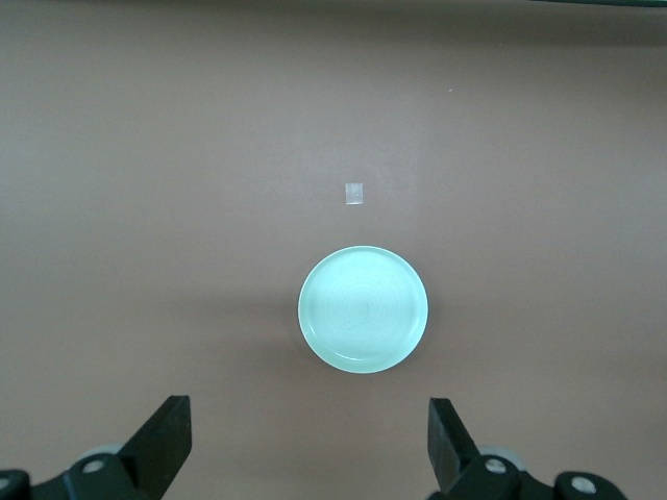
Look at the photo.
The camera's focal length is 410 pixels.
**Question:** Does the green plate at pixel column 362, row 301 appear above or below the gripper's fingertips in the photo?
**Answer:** above

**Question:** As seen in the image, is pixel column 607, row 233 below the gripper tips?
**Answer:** no

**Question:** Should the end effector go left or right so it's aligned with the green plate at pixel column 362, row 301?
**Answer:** right

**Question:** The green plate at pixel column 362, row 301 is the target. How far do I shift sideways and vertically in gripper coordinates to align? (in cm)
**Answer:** right: 4.6, then down: 4.3

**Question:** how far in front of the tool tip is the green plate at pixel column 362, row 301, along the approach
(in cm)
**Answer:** 42.2

